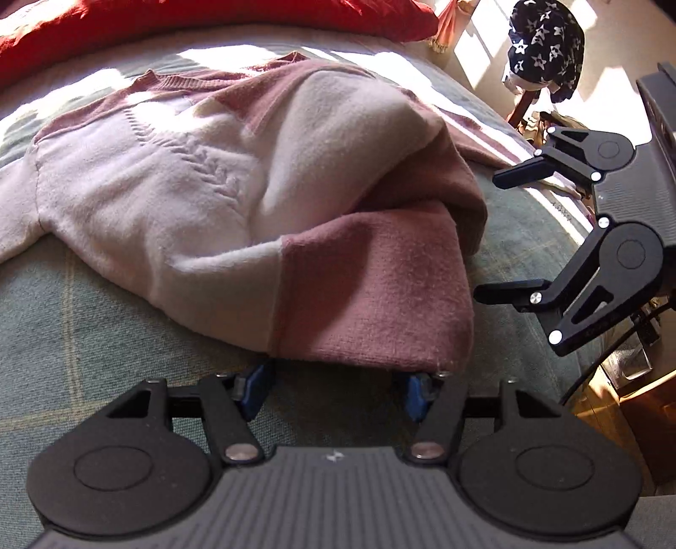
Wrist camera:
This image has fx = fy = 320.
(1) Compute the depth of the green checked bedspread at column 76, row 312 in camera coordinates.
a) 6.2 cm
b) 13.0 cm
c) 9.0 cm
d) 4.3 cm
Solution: b
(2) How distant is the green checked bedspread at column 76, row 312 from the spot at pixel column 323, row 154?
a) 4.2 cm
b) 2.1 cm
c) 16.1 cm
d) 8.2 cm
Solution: c
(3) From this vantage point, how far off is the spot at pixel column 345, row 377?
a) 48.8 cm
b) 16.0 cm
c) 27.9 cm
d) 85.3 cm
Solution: b
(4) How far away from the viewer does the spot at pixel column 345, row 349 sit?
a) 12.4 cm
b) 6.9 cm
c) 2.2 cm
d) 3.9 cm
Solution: a
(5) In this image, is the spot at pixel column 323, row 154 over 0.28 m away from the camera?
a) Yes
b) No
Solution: b
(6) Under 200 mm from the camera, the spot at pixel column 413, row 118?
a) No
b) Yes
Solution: b
